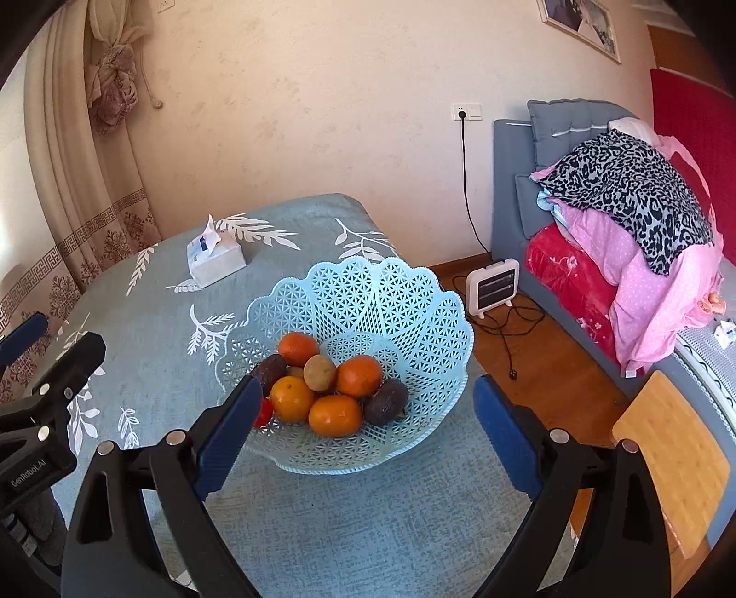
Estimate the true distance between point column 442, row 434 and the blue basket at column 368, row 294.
0.16 m
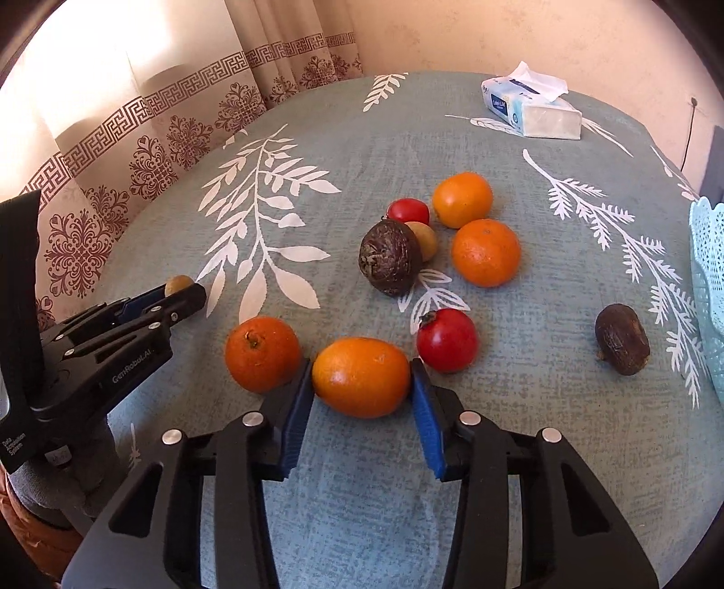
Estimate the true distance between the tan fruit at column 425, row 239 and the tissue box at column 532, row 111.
0.23 m
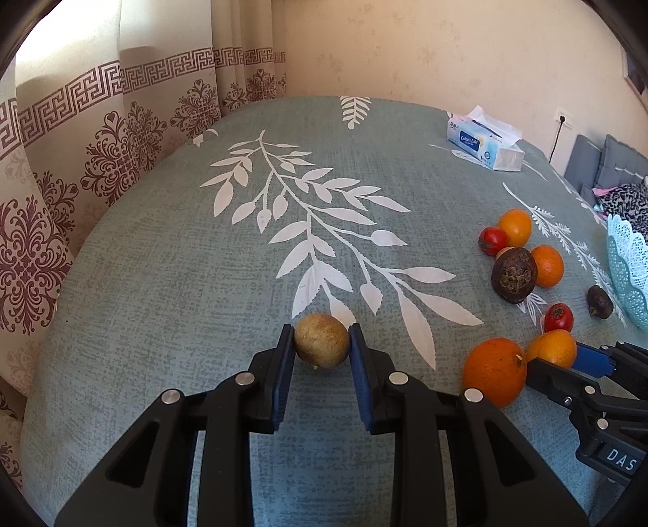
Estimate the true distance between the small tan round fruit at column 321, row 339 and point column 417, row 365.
0.06 m
